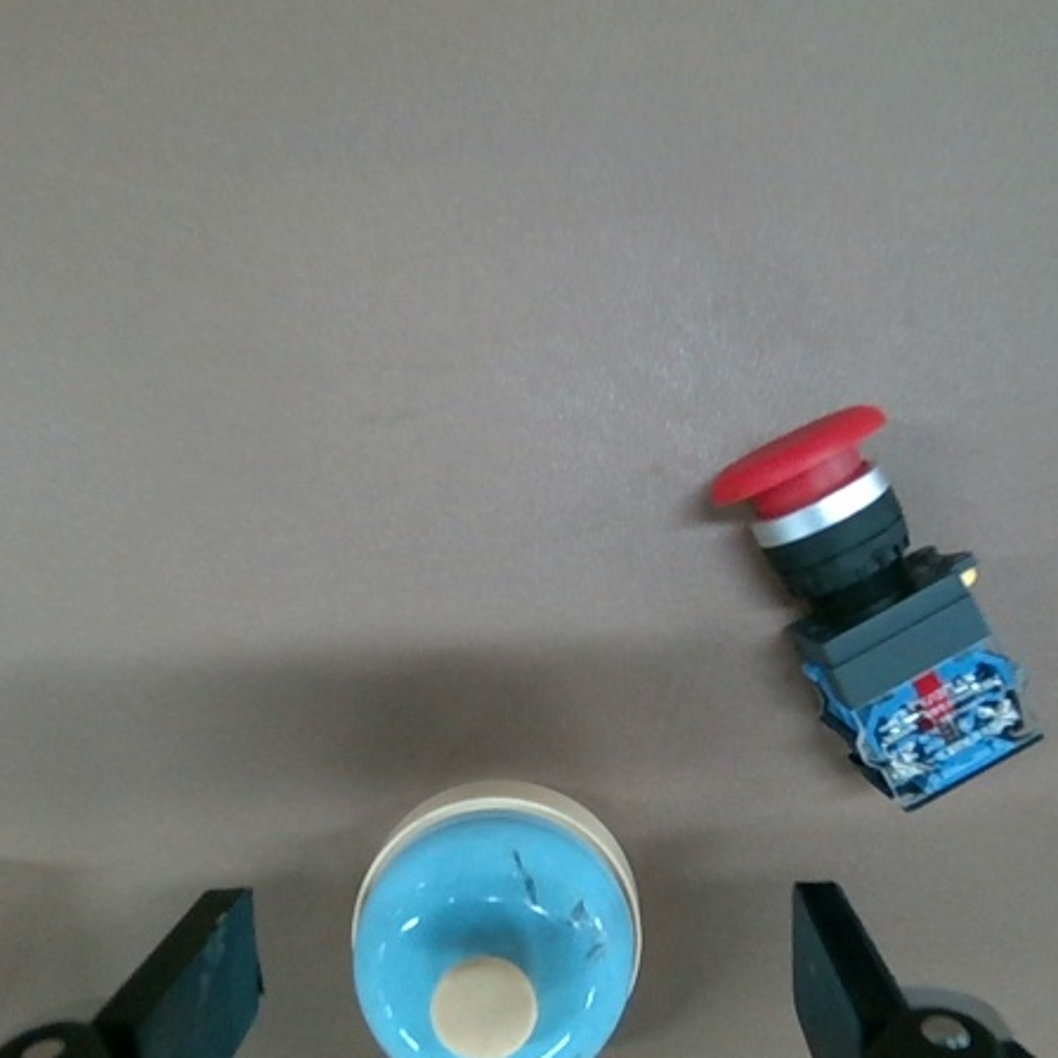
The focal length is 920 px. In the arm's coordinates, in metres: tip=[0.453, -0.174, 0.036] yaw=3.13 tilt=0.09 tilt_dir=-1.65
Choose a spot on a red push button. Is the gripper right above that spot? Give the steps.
Red push button: at (872, 622)
Spot straight below the gripper: (527, 873)
Gap right in the picture: about 0.069 m
Gap up in the picture: about 0.049 m
Picture right, in the arm's axes = (cos(yaw), sin(yaw)) = (cos(3.13), sin(3.13)) = (-1.000, 0.012)
Picture up, in the arm's axes = (-sin(yaw), cos(yaw)) = (-0.012, -1.000)
Move = gap right * picture right + gap up * picture up = 0.069 * (-1.000, 0.012) + 0.049 * (-0.012, -1.000) = (-0.070, -0.048) m
New position = tip + move = (0.453, -0.174) + (-0.070, -0.048) = (0.383, -0.222) m
Distance to move = sqrt((-0.070)^2 + (-0.048)^2) = 0.085 m
Lined up (within 0.02 m)? 0.085 >= 0.02, so no
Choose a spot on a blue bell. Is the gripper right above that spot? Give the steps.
Blue bell: at (499, 950)
Spot straight below the gripper: (527, 873)
Gap right in the picture: about -0.005 m
Gap up in the picture: about -0.013 m
Picture right, in the arm's axes = (cos(yaw), sin(yaw)) = (cos(3.13), sin(3.13)) = (-1.000, 0.012)
Picture up, in the arm's axes = (-sin(yaw), cos(yaw)) = (-0.012, -1.000)
Move = gap right * picture right + gap up * picture up = -0.005 * (-1.000, 0.012) + (-0.013) * (-0.012, -1.000) = (0.005, 0.013) m
New position = tip + move = (0.453, -0.174) + (0.005, 0.013) = (0.458, -0.161) m
Distance to move = sqrt(0.005^2 + 0.013^2) = 0.014 m
Lined up (within 0.02 m)? 0.014 < 0.02, so yes
